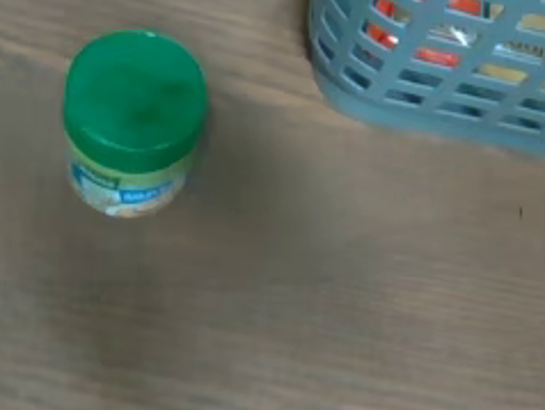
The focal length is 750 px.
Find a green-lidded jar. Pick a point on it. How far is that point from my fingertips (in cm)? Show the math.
Where the fingertips would meet: pixel (244, 367), depth ≈ 9.5 cm
Green-lidded jar: pixel (138, 83), depth ≈ 34.4 cm
Ahead = object depth - fingertip depth = 34.4 - 9.5 = 24.9 cm
Right of the fingertips ≈ -5.1 cm
Down from the fingertips ≈ -4.3 cm
Total distance = √(ahead² + right² + down²) = √(24.9² + (-5.1)² + (-4.3)²) = 25.8 cm
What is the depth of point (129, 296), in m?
0.38
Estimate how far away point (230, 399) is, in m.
0.36
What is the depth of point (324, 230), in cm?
41.5
